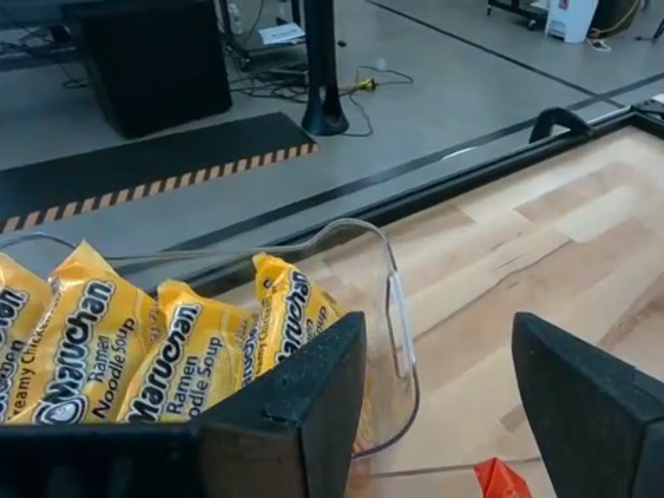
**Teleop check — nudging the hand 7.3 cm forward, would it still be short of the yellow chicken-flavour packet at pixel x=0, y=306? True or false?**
true

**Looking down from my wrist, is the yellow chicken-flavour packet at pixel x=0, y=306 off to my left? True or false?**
true

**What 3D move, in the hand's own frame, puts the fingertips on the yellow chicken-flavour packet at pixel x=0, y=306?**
left by 24.3 cm, down by 6.2 cm, forward by 13.4 cm

